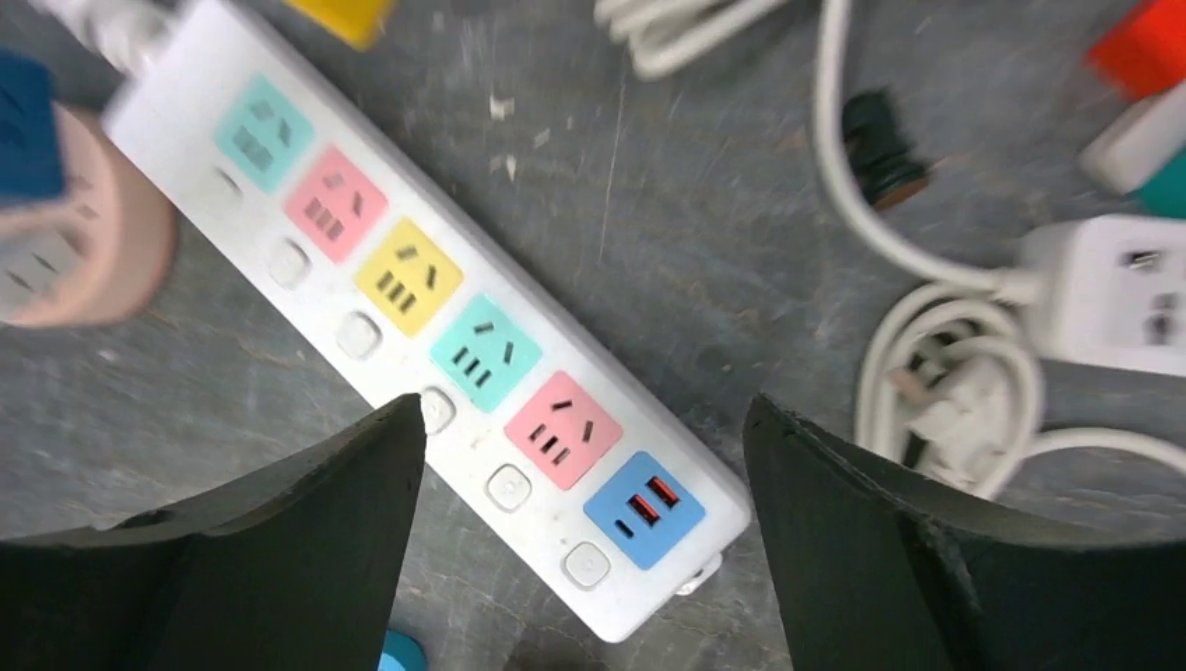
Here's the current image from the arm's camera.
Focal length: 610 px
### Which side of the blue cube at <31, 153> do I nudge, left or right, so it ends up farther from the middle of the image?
right

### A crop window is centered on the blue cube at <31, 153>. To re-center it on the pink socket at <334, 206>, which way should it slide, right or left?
right

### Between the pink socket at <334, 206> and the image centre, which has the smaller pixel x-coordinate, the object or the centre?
the object

